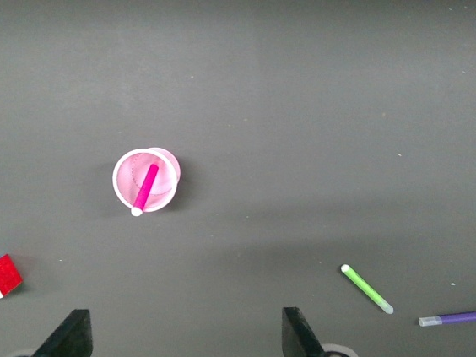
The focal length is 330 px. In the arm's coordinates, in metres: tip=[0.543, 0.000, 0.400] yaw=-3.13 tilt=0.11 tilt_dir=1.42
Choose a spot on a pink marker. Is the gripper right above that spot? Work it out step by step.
Pink marker: at (139, 204)
Spot straight below the gripper: (206, 195)
Error right in the image ≈ -0.088 m
Error up in the image ≈ 0.010 m (as if seen from straight overhead; perspective puts the point's pixel below the landing spot)
Image right, in the arm's axes = (cos(yaw), sin(yaw)) = (cos(-3.13), sin(-3.13)) = (-1.000, -0.012)
Image up, in the arm's axes = (-sin(yaw), cos(yaw)) = (0.012, -1.000)
Move = error right × image right + error up × image up = -0.088 × (-1.000, -0.012) + 0.010 × (0.012, -1.000) = (0.088, -0.009) m
New position = tip + move = (0.543, 0.000) + (0.088, -0.009) = (0.631, -0.009) m
Length of the move = √(0.088² + (-0.009)²) = 0.088 m
Lined up (within 0.02 m)? 0.088 ≥ 0.02, so no
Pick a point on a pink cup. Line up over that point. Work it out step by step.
Pink cup: at (126, 179)
Spot straight below the gripper: (206, 195)
Error right in the image ≈ -0.125 m
Error up in the image ≈ 0.036 m
Image right, in the arm's axes = (cos(yaw), sin(yaw)) = (cos(-3.13), sin(-3.13)) = (-1.000, -0.012)
Image up, in the arm's axes = (-sin(yaw), cos(yaw)) = (0.012, -1.000)
Move = error right × image right + error up × image up = -0.125 × (-1.000, -0.012) + 0.036 × (0.012, -1.000) = (0.125, -0.034) m
New position = tip + move = (0.543, 0.000) + (0.125, -0.034) = (0.668, -0.034) m
Length of the move = √(0.125² + (-0.034)²) = 0.130 m
Lined up before the move (within 0.02 m)? 0.130 ≥ 0.02, so no
